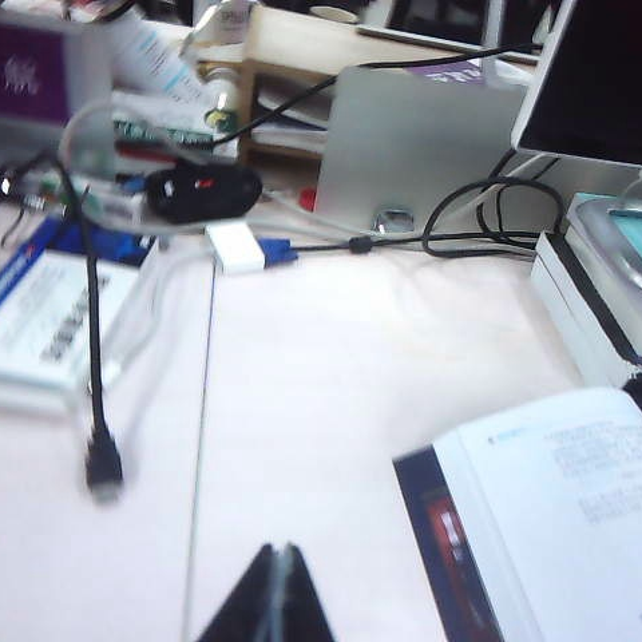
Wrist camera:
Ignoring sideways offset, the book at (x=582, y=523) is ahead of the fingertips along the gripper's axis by 18.9 centimetres.
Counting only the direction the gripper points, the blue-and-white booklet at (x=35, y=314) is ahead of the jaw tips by 32.5 centimetres.
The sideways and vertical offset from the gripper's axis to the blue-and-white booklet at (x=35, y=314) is 21.5 centimetres left and 13.1 centimetres down.
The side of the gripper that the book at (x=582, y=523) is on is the right.
